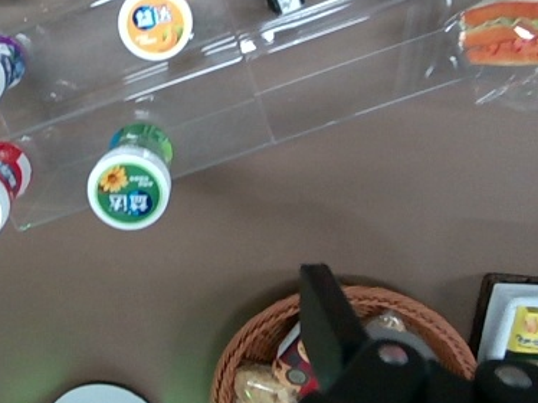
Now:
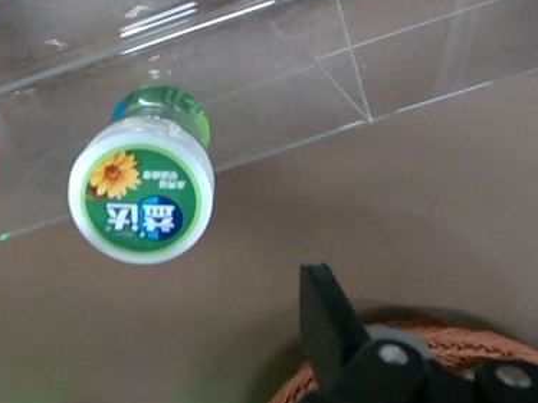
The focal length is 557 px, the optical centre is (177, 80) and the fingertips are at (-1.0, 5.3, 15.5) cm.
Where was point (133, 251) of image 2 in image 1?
[124, 222]
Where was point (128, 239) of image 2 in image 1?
[122, 216]
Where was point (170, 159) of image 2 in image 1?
[144, 170]
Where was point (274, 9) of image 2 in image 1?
[210, 74]
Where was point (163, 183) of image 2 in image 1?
[140, 183]
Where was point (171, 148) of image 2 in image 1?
[145, 164]
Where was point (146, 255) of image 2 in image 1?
[132, 224]
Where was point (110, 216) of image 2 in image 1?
[111, 202]
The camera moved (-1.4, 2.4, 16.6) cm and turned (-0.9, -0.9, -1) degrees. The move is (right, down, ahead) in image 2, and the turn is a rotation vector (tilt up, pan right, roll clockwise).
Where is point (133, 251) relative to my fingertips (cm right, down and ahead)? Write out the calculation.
Same point in image 1: (124, 222)
Lens distortion: small
Corrected for the turn = (124, 222) rotated by (0.9, 0.9, 1) degrees = (131, 212)
Parallax in y = 212 - 251 = -39 px
Pixels from centre = 212 - 80 = 132 px
Depth = (focal length · move down - pixels from centre · move ahead) / parallax = (557 · 2.4 - 132 · 16.6) / (-39) = (1336.8 - 2191.2) / (-39) = -854.4 / (-39) = 21.9 cm
Right of the camera = (x - centre x) · depth / focal length = (133 - 177) · 21.9 / 557 = -1.7 cm
Down from the camera = (y - centre y) · depth / focal length = (251 - 80) · 21.9 / 557 = 6.7 cm
From the fingertips = (right, down, depth) - fingertips = (-1.7, 6.7, 21.9) - (-1.0, 5.3, 15.5) = (-0.7, 1.4, 6.4) cm
If I closed now, would that point be between the fingertips? no
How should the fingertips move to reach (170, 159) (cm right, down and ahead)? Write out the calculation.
Same point in image 1: (144, 170)
Lens distortion: small, but there's too little parallax to triangulate reliably
Estimated depth ≈ 20.5 cm
Right of the camera = (x - centre x) · depth / focal length = (170 - 177) · 20.5 / 557 = -0.3 cm
Down from the camera = (y - centre y) · depth / focal length = (159 - 80) · 20.5 / 557 = 2.9 cm
From the fingertips = (right, down, depth) - fingertips = (-0.3, 2.9, 20.5) - (-1.0, 5.3, 15.5) = (0.7, -2.4, 5.0) cm
If I closed now, would that point be between the fingertips? no
